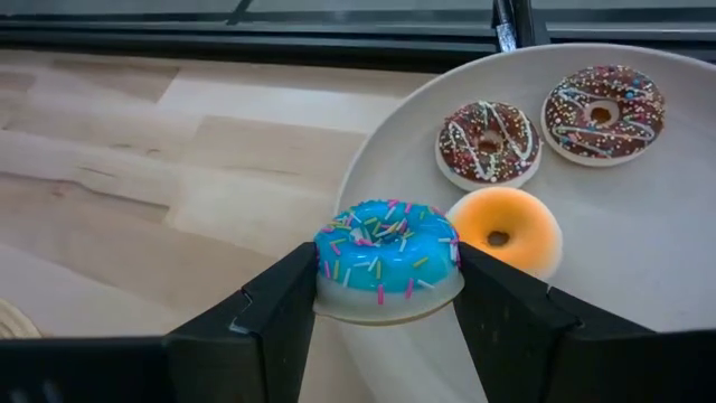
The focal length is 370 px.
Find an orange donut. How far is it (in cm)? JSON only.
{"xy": [500, 217], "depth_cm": 15.9}
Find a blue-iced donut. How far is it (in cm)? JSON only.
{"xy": [388, 278], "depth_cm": 8.5}
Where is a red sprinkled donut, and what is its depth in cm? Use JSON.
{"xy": [602, 110], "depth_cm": 16.7}
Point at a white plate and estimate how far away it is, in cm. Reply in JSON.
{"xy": [632, 208], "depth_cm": 15.5}
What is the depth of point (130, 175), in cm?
25.9
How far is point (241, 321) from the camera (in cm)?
6.1
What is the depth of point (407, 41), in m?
0.231
